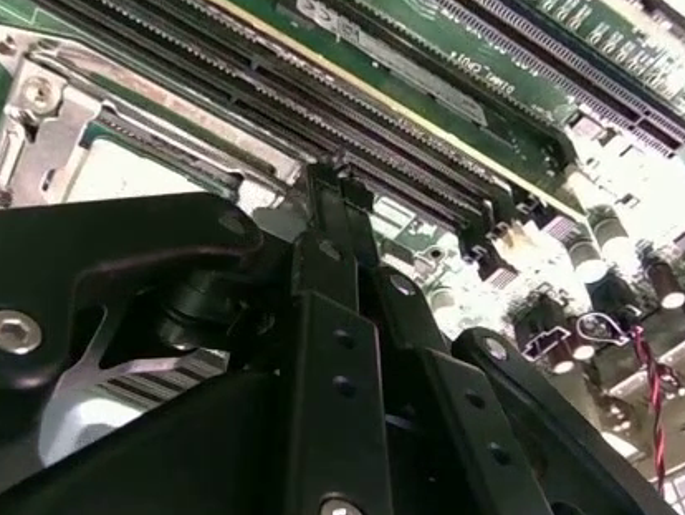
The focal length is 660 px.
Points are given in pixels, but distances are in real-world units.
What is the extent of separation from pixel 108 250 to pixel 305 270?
1.40 inches

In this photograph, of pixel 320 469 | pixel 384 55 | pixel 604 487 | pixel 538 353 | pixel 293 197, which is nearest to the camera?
pixel 320 469

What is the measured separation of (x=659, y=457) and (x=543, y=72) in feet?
0.34

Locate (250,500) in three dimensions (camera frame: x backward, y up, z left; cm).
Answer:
(-7.2, -2.7, 1.0)

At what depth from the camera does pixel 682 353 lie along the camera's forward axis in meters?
0.19

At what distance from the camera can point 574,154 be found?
161 millimetres

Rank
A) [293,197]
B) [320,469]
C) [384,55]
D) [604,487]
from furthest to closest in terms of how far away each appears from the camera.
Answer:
[293,197] > [384,55] > [604,487] > [320,469]

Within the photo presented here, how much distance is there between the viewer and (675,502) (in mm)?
191

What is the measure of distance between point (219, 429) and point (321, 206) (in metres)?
0.08

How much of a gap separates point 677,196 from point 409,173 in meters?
0.07

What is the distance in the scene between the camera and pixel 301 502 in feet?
0.21

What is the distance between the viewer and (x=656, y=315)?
202 mm

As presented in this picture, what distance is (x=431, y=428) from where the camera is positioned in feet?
0.31

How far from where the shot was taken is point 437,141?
16.6cm

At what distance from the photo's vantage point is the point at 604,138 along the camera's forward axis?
6.53 inches

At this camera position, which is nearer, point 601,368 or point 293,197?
point 293,197

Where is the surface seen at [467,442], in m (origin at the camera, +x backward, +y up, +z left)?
(-0.086, -0.024, -0.016)

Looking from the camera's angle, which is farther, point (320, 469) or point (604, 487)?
point (604, 487)

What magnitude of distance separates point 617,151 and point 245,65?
0.306 ft

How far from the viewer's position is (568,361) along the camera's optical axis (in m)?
0.20

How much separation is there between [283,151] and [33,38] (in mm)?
66

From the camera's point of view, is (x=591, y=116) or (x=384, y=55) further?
(x=591, y=116)

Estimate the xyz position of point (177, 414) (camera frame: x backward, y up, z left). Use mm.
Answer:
(-78, -19, 20)
